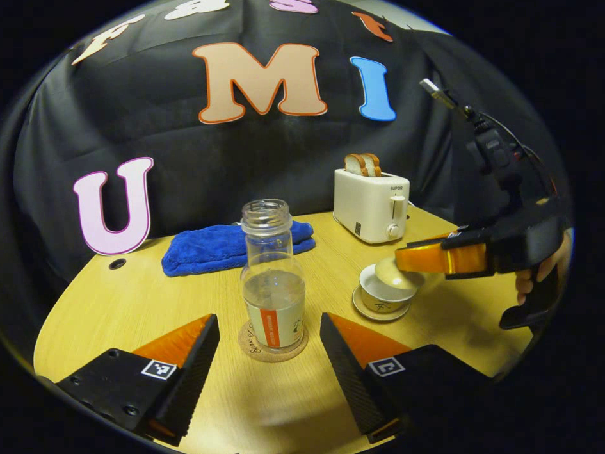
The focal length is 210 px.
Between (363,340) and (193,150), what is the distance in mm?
547

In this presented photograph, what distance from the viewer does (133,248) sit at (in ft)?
1.347

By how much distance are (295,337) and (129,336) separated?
9.86 inches

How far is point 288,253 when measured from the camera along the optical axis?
0.520 feet

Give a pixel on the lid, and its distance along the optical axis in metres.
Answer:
[394, 273], 0.245 metres

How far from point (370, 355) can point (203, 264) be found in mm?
364

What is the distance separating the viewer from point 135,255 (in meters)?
0.402

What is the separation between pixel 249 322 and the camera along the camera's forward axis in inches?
9.78

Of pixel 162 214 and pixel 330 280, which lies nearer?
pixel 330 280

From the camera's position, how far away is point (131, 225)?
1.317 ft

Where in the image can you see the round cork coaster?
(275, 356)

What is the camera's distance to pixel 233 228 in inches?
20.17

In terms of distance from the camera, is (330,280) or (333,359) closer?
(333,359)

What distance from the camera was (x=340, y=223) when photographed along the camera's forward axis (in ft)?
1.889

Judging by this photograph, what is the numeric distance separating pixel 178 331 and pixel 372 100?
74.9cm

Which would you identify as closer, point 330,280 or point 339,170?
point 330,280

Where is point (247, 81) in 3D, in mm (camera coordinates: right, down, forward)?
(-119, -427, 386)

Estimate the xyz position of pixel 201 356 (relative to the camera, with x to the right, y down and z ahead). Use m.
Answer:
(-0.053, 0.084, 0.082)

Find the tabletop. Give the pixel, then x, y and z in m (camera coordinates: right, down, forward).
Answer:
[128, 304], at (-0.304, 0.161, 0.241)

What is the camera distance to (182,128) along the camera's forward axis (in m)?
0.392
